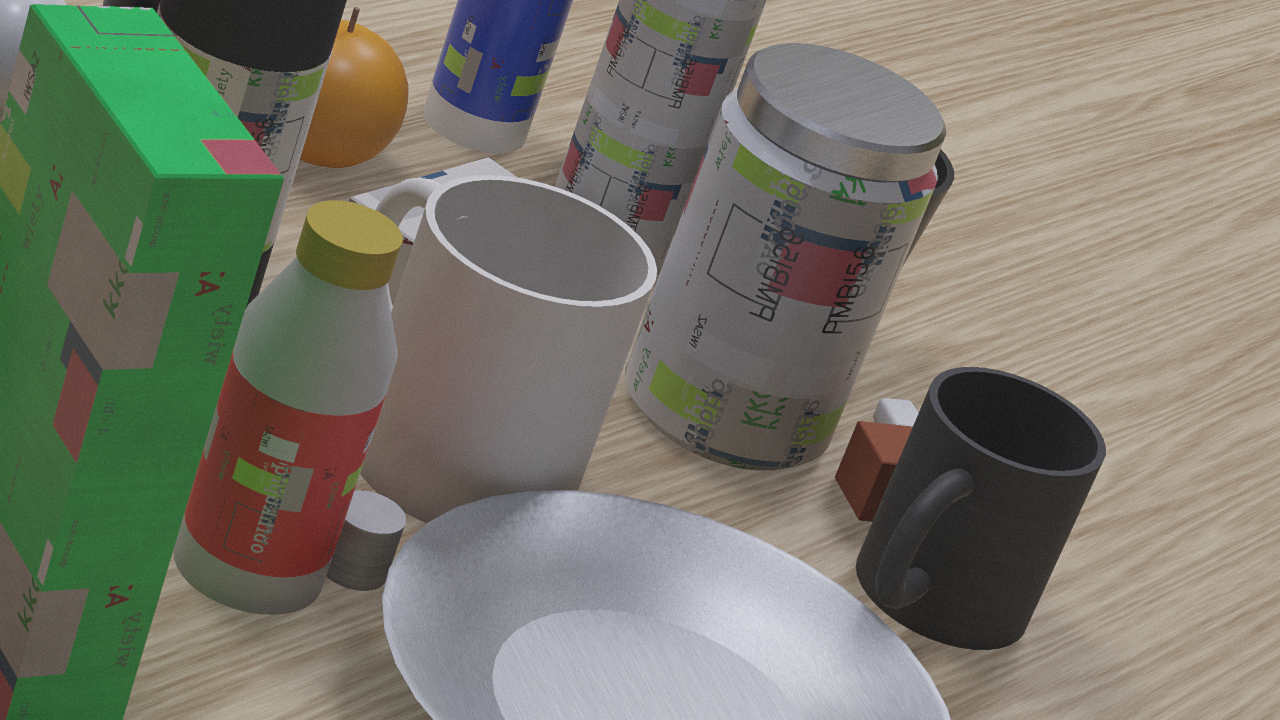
The direct distance between the jar at column 785, row 256 and the bottle at column 295, row 418 works out to 226 mm.
Straight-line distance, the mug at column 978, row 508 to point column 531, row 513: 153 mm.
The bottle at column 295, row 418 has a depth from the camera of 1011 mm.
The 3D distance between point column 392, row 551 and point column 981, row 281 comes to 415 mm.
